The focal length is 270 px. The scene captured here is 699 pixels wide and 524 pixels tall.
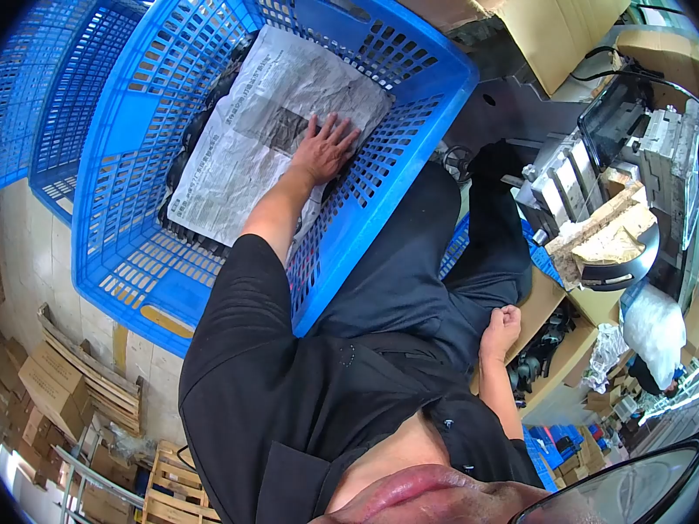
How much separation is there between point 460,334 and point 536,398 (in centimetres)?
62.1

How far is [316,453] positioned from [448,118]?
0.381 metres

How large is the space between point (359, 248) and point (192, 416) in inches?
11.07

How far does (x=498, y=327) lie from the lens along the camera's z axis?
1.489 ft

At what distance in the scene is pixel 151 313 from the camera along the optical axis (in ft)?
3.454

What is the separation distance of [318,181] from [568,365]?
38.62 inches

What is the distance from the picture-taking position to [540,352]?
2.275ft

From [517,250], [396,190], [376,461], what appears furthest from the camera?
[517,250]

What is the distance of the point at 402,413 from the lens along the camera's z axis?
207 mm

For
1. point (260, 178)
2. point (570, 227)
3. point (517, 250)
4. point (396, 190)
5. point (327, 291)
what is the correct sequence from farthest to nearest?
point (260, 178)
point (517, 250)
point (327, 291)
point (396, 190)
point (570, 227)

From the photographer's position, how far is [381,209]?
340mm

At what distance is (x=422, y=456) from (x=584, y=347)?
0.852 m

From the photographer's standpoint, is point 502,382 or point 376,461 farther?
point 502,382

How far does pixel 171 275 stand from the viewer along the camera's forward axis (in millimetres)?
534

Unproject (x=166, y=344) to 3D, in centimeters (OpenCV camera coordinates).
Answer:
(-33.9, 15.0, 39.6)

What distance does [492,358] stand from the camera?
449 mm

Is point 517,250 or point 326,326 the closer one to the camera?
point 326,326

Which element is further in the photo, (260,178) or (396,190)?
(260,178)

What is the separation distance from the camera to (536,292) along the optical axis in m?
0.539

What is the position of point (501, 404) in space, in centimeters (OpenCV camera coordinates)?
(28.0, 26.3, 38.9)

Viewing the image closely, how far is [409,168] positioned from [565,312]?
70.0 centimetres

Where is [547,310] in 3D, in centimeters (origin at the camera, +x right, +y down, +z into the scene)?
(46.6, 11.3, 50.4)

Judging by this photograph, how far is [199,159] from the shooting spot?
1.751 feet
